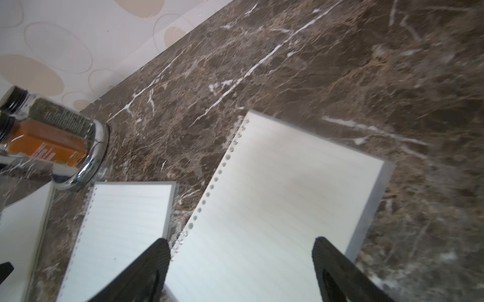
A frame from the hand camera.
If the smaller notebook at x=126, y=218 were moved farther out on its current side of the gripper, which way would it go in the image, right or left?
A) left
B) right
A)

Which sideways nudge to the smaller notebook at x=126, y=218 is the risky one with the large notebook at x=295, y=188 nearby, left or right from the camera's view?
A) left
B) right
B)

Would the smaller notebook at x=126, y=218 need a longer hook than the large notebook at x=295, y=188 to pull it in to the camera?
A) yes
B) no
A)

